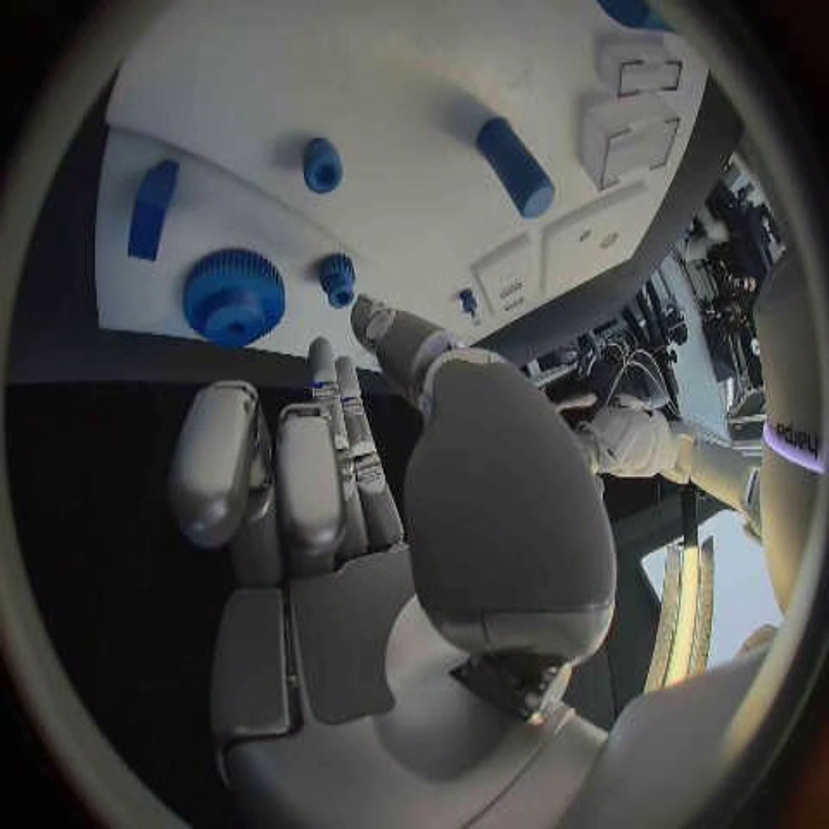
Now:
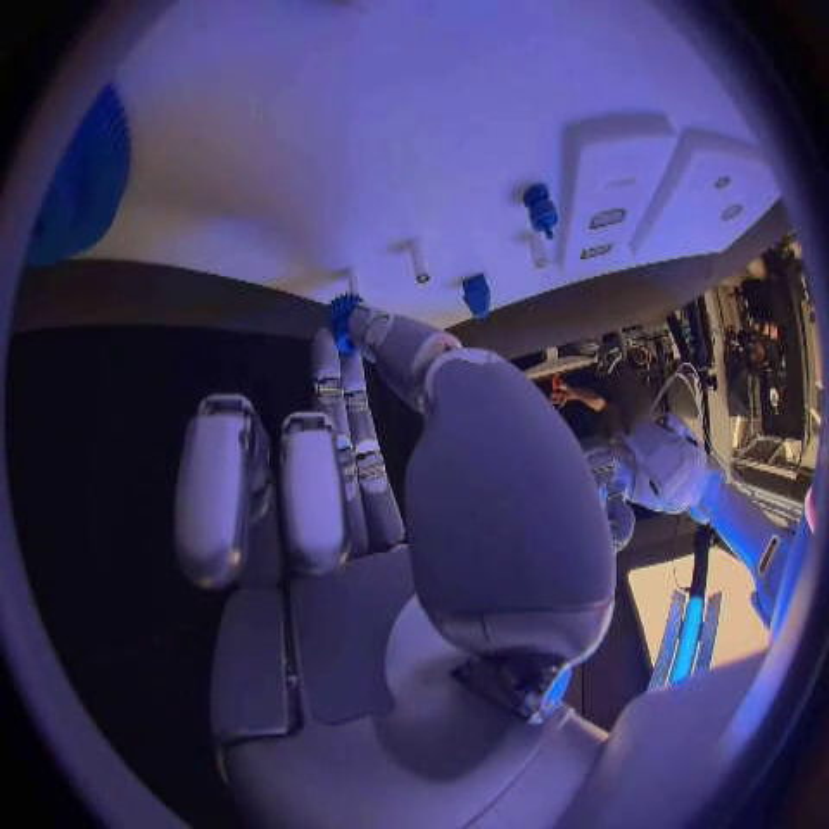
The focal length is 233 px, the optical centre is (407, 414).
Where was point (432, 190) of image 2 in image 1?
[410, 307]
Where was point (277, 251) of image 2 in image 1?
[332, 344]
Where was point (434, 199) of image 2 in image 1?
[412, 310]
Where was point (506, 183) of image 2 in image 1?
[447, 294]
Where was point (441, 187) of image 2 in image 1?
[414, 305]
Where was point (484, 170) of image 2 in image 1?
[434, 293]
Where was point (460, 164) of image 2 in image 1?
[422, 295]
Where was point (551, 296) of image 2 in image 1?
[501, 333]
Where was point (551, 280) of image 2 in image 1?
[495, 325]
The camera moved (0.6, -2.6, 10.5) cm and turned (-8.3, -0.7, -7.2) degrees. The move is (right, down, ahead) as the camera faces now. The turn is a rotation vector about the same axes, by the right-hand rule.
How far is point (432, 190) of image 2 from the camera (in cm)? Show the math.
In image 1: (410, 307)
Lens distortion: too large to triangulate
Estimated depth ≈ 8.6 cm
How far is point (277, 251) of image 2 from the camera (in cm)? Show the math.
In image 1: (332, 344)
Lens distortion: too large to triangulate
Estimated depth ≈ 9.6 cm
